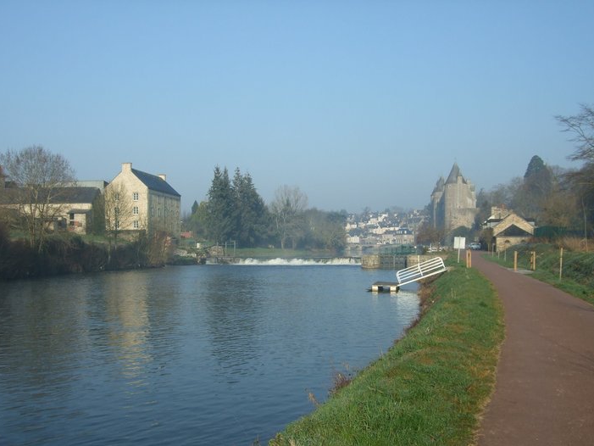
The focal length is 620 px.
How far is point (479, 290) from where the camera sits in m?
21.9

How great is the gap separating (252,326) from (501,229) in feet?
170

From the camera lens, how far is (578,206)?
160ft

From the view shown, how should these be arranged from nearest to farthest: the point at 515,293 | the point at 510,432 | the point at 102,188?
the point at 510,432, the point at 515,293, the point at 102,188

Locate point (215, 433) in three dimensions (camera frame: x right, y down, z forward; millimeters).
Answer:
(-1404, 3633, 10639)

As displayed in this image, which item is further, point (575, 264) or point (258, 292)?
point (258, 292)

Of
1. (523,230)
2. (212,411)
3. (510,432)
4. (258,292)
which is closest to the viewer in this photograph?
(510,432)

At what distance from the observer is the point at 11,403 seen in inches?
492

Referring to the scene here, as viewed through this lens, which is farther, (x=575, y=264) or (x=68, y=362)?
(x=575, y=264)

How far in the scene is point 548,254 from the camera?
130ft

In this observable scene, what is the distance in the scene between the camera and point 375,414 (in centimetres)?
710

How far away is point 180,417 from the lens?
38.1 ft

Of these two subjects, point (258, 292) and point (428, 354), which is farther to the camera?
point (258, 292)

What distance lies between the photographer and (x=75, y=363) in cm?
1618

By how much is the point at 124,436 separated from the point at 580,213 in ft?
155

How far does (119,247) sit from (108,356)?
152 ft

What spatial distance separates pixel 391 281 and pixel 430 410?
41024 mm

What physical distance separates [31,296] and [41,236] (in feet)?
54.2

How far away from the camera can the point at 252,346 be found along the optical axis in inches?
733

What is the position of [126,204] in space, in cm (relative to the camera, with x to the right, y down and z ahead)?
(-1812, -194, 6537)

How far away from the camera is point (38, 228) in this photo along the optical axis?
48.1 m

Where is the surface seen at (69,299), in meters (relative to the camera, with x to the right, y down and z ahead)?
(-11.64, 3.93, 31.42)

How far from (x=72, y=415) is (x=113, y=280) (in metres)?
35.5
